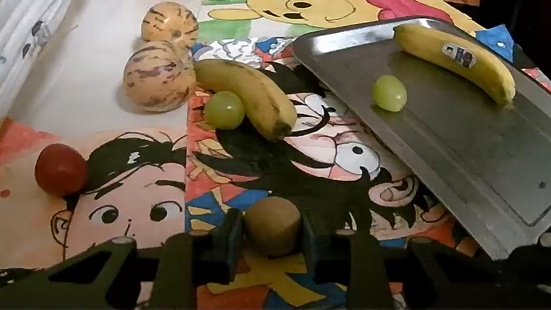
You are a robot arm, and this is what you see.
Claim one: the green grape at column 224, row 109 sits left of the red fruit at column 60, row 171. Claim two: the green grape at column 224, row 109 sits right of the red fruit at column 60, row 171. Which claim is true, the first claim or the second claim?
the second claim
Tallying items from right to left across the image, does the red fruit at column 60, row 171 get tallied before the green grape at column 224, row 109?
no
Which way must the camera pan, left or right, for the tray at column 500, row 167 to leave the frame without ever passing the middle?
left
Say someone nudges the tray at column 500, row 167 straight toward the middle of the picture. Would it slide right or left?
left
